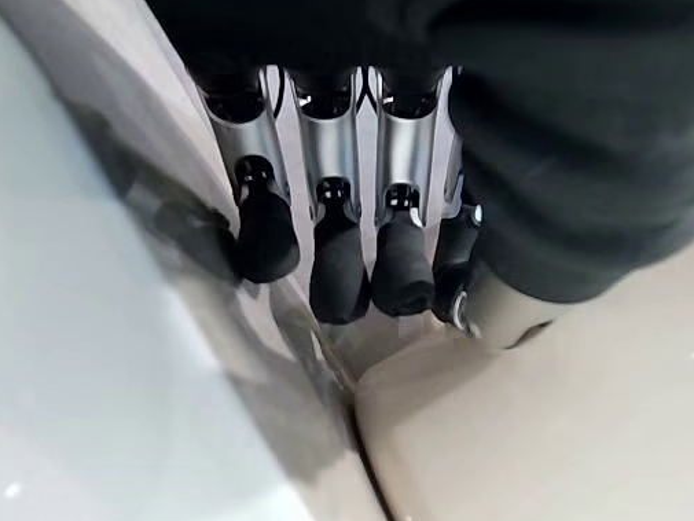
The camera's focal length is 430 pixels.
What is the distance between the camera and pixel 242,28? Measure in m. 0.071 meters.
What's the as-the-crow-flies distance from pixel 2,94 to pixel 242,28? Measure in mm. 38 millimeters.
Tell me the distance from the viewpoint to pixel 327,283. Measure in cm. 12.4 centimeters.
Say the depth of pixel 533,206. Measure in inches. 2.6 inches.
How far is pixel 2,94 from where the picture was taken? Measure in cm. 7.1 centimeters.
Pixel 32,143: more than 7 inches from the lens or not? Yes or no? No.
